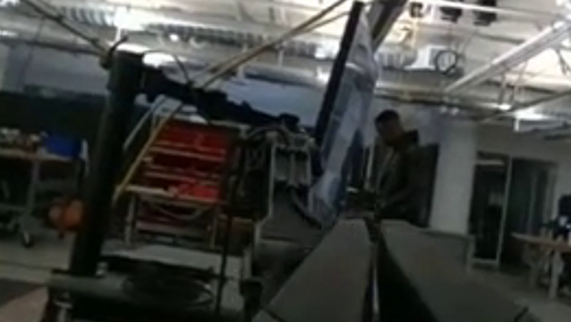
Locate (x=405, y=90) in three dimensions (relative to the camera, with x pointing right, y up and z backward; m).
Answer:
(0.930, 0.542, -5.412)

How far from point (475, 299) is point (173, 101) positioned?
1.25 metres

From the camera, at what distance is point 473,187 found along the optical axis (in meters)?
5.39

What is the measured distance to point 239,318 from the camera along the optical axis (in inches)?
43.21

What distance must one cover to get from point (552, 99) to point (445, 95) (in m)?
0.82

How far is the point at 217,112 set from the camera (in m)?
1.32

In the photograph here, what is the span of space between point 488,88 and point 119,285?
15.284 ft

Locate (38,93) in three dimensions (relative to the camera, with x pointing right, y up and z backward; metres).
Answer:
(-1.875, 0.521, -5.435)

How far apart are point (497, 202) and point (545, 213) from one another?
370 mm

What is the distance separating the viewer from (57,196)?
17.927 feet

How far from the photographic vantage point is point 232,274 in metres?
1.25

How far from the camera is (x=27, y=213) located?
538.3 cm

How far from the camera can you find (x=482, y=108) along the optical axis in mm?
5361

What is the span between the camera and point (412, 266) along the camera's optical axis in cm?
8.7

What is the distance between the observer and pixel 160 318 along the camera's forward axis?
43.79 inches

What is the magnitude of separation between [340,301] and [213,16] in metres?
5.62

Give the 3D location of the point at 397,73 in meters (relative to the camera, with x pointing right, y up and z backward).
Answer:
(0.863, 0.676, -5.409)

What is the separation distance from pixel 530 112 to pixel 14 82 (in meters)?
3.93
